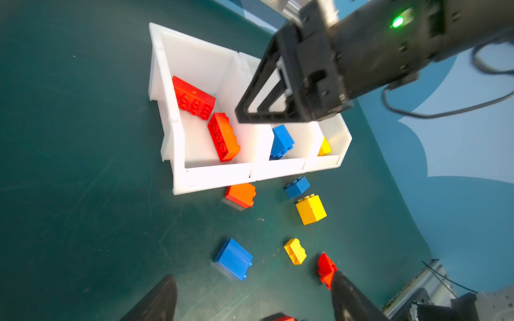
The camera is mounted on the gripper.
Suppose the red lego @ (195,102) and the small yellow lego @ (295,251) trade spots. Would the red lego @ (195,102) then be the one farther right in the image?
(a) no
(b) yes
b
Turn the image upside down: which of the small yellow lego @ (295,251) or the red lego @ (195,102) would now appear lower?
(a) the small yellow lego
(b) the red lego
b
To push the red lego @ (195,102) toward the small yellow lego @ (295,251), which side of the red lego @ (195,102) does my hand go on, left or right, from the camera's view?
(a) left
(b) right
a
